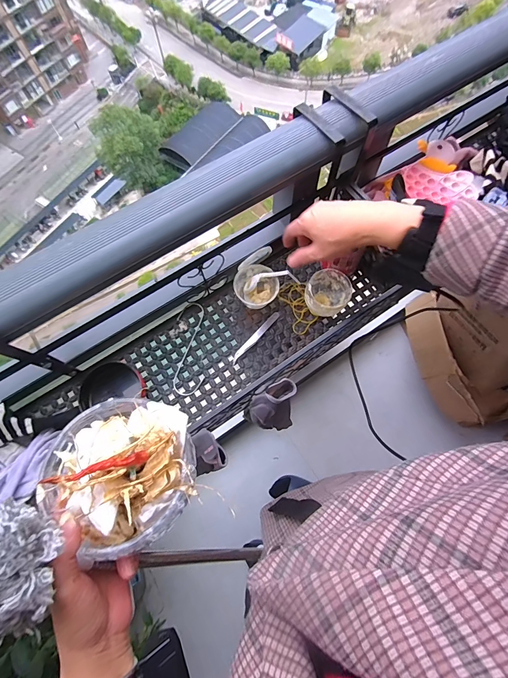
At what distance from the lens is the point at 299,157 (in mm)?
426

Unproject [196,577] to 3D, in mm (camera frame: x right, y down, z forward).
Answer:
(-225, 935, 1263)

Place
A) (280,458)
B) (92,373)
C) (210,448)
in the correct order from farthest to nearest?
(280,458)
(92,373)
(210,448)

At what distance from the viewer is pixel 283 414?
0.51m

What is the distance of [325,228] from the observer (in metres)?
0.39

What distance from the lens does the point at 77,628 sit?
26.5 centimetres

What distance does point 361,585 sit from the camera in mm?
181

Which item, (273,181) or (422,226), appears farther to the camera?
(273,181)

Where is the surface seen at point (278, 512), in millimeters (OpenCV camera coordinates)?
(36, 256, 476)

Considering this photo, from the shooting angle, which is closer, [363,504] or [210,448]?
[363,504]

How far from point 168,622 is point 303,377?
39.56 inches

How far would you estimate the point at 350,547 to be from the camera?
0.692 feet

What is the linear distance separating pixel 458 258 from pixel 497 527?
232mm

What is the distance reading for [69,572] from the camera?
266 millimetres

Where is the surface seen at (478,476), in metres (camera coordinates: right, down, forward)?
(0.153, 0.094, 0.221)

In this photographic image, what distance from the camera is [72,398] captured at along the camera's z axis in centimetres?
50.6

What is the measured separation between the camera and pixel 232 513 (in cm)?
127.9

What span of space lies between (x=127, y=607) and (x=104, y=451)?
0.513 ft

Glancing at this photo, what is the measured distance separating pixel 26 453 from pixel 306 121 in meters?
0.60

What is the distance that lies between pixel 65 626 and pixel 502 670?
0.30 m

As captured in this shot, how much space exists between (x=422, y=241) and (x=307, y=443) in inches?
46.26

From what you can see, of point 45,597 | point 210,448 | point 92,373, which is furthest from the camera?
point 92,373

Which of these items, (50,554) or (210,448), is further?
(210,448)
